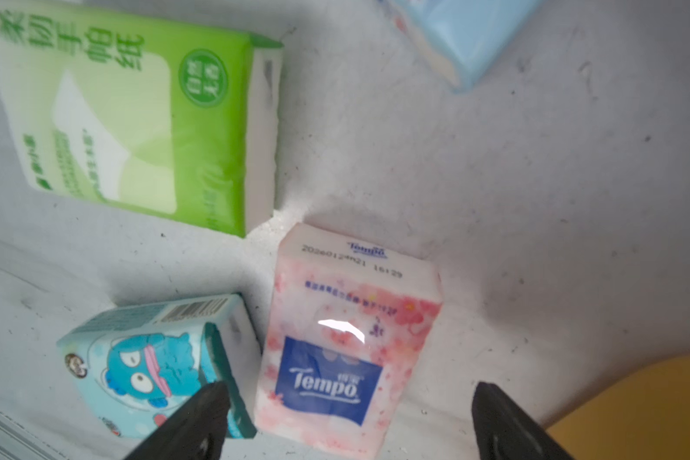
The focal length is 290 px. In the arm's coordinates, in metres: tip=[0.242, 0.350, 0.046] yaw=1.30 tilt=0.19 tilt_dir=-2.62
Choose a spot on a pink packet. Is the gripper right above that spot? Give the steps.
Pink packet: at (357, 300)
Where the gripper would land: (354, 390)
Offset right in the picture ≈ 0.001 m
Offset up in the picture ≈ 0.031 m
Picture right, in the arm's axes = (cos(yaw), sin(yaw)) = (cos(1.30), sin(1.30)) = (0.267, 0.964)
Picture up, in the arm's axes = (-sin(yaw), cos(yaw)) = (-0.964, 0.267)
Move = offset right × picture right + offset up × picture up = 0.001 × (0.267, 0.964) + 0.031 × (-0.964, 0.267) = (-0.030, 0.009) m
Target = tip + move = (0.242, 0.350) + (-0.030, 0.009) = (0.212, 0.359) m
Distance to move = √((-0.030)² + 0.009²) = 0.031 m
Lined up (within 0.02 m)? 0.031 ≥ 0.02, so no
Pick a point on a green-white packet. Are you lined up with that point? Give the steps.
Green-white packet: at (139, 103)
Where the gripper would land: (354, 390)
Offset right in the picture ≈ -0.056 m
Offset up in the picture ≈ 0.083 m
Picture right, in the arm's axes = (cos(yaw), sin(yaw)) = (cos(1.30), sin(1.30)) = (0.267, 0.964)
Picture up, in the arm's axes = (-sin(yaw), cos(yaw)) = (-0.964, 0.267)
Move = offset right × picture right + offset up × picture up = -0.056 × (0.267, 0.964) + 0.083 × (-0.964, 0.267) = (-0.095, -0.032) m
Target = tip + move = (0.242, 0.350) + (-0.095, -0.032) = (0.147, 0.318) m
Distance to move = √((-0.095)² + (-0.032)²) = 0.100 m
Lined up (within 0.02 m)? 0.100 ≥ 0.02, so no
